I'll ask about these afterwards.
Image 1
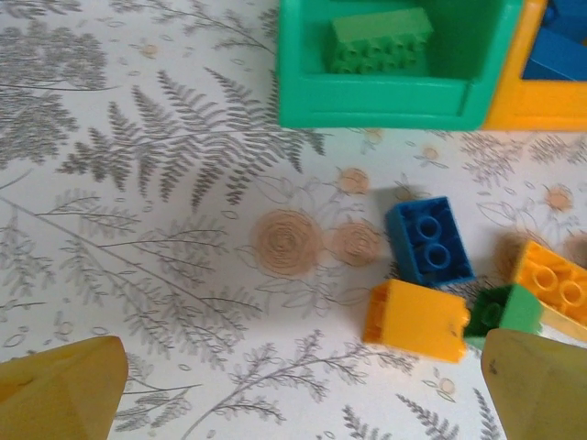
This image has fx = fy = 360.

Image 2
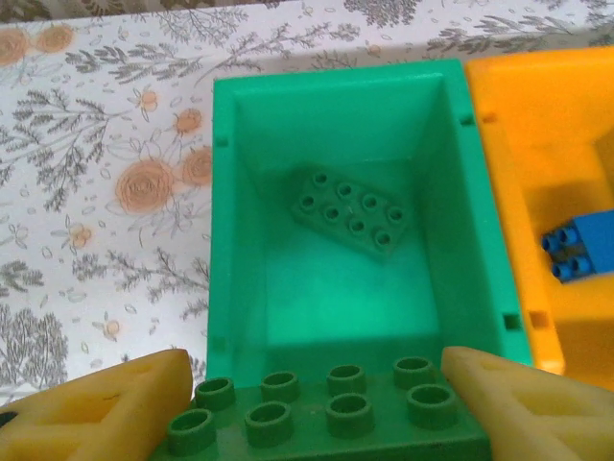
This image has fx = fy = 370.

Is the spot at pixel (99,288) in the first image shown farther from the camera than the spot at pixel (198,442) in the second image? yes
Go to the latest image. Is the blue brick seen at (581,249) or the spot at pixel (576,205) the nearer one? blue brick seen at (581,249)
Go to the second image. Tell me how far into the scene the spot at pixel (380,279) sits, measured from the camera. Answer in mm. 223
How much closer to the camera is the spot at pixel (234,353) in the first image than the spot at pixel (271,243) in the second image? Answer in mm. 47
